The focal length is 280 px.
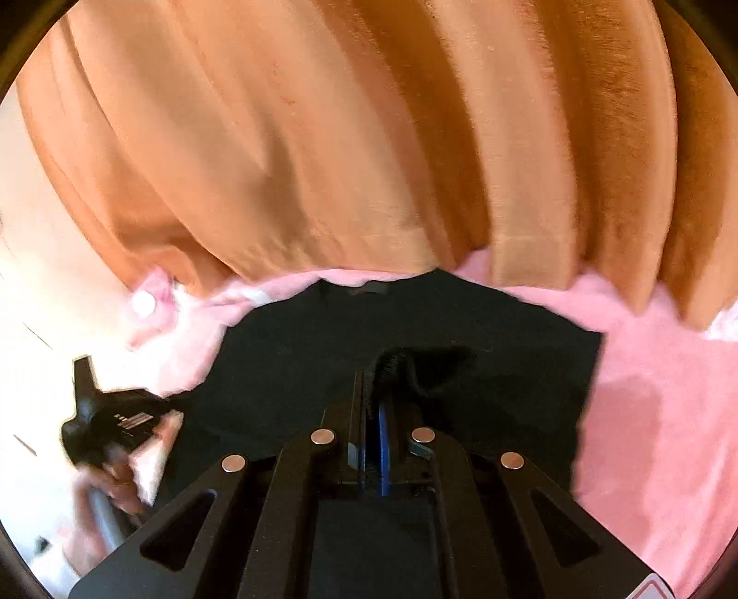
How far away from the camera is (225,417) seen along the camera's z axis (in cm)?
27.1

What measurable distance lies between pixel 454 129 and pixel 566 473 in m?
0.283

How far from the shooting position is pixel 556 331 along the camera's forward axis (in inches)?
8.06

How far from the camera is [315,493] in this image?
6.1cm

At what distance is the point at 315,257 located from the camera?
1.199ft

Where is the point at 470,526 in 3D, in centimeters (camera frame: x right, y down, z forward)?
(2.1, 4.6, 4.5)

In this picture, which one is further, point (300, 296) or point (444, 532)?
point (300, 296)

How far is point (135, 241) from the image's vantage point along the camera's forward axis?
1.169ft

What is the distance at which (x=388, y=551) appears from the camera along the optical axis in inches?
5.47

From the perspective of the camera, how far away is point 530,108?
5.08 inches

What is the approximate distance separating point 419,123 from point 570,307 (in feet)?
0.705

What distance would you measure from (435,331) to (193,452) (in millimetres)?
299

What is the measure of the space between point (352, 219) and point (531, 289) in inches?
7.81

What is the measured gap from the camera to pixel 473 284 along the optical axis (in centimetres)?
26.6

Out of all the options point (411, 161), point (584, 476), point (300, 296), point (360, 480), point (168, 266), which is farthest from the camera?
point (168, 266)

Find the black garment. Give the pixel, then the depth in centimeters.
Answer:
(415,332), 26.3 centimeters

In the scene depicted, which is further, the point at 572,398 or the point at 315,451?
the point at 572,398

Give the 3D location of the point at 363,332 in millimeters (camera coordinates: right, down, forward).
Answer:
(-9, 21, 289)
